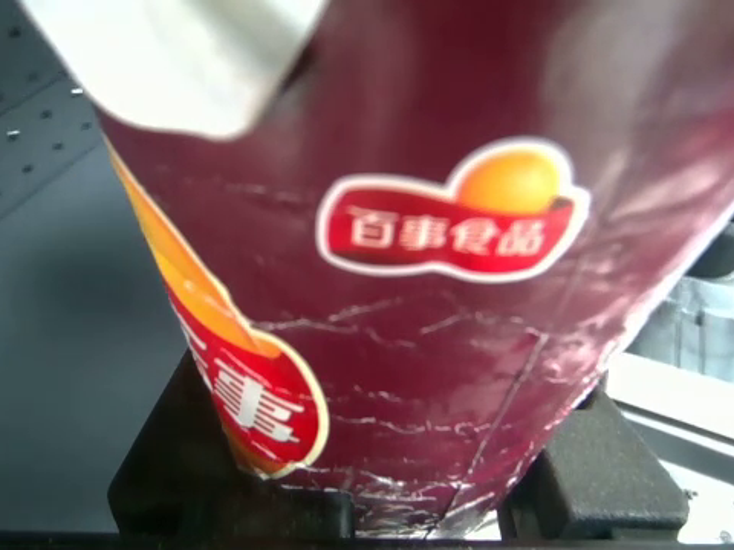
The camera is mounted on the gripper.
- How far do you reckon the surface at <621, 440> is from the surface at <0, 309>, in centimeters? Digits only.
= 28.4
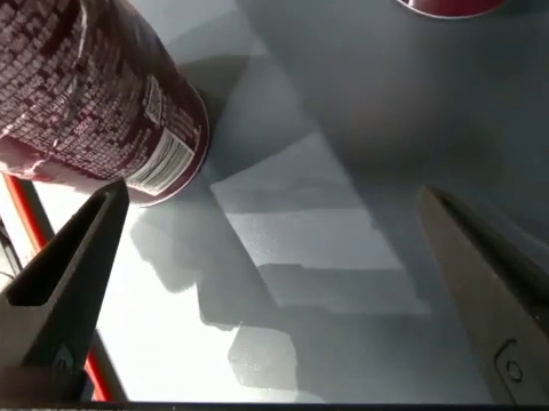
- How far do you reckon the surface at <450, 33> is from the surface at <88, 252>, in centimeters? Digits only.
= 17.5
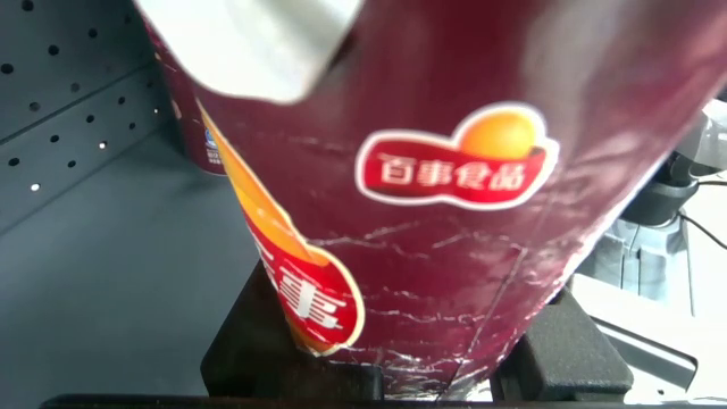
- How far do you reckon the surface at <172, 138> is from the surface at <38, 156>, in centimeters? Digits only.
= 9.1
